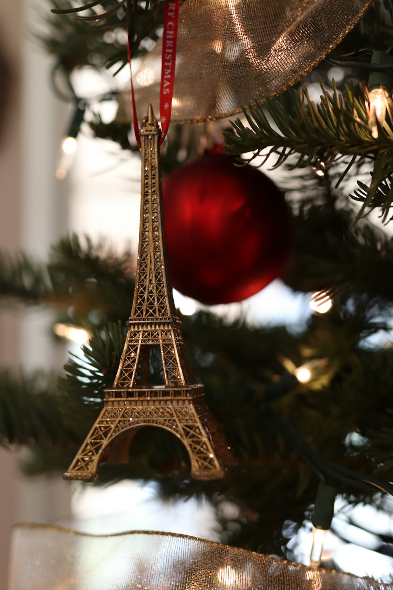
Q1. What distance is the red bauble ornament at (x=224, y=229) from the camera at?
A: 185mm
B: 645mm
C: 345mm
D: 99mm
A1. C

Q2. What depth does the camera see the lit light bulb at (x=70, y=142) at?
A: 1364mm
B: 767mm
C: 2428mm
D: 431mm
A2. D

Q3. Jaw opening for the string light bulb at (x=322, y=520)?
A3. 8mm

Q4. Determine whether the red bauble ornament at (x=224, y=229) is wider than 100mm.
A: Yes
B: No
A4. B

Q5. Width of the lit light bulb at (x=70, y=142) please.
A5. 8mm

